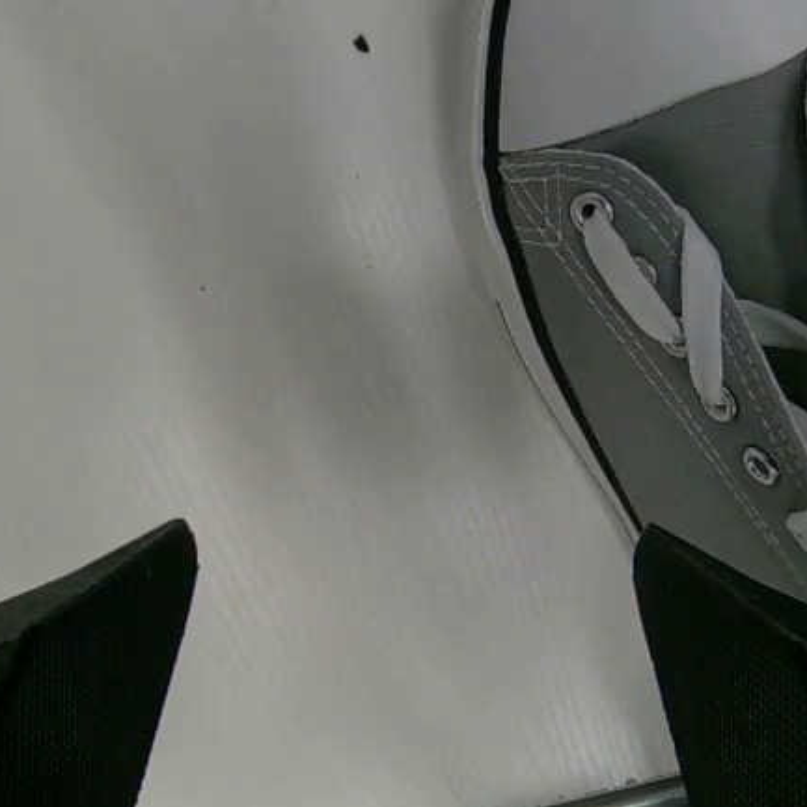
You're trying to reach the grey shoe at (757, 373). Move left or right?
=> right
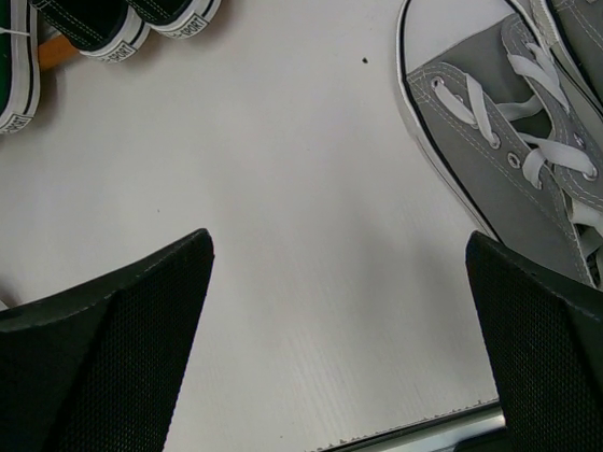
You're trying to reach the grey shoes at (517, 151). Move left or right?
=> right
